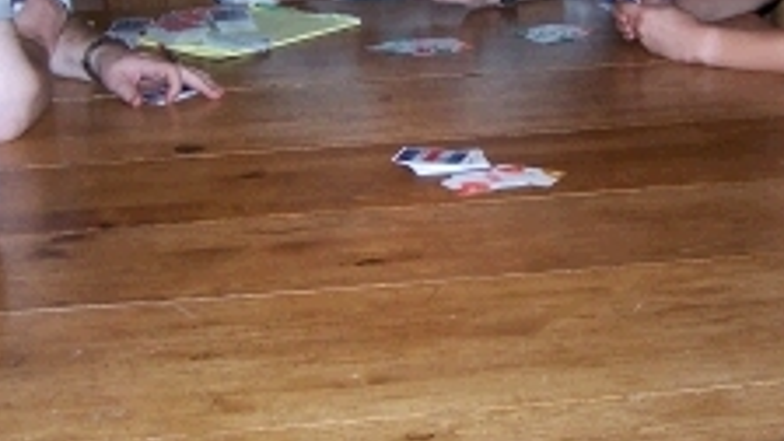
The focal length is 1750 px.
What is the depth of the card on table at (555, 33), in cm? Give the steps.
Edge pixels: (523, 35), (588, 32)
Actual span: about 11.6 cm
Span in pixels = sqrt((588 - 523)^2 + (35 - 32)^2) = 65 px
Distance = focal length * actual span / span in pixels = 1750 * 11.6 / 65 = 312.3 cm
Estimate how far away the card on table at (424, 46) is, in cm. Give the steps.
Edge pixels: (369, 48), (467, 46)
Actual span: about 17.1 cm
Span in pixels = sqrt((467 - 369)^2 + (48 - 46)^2) = 98 px
Distance = focal length * actual span / span in pixels = 1750 * 17.1 / 98 = 305.4 cm
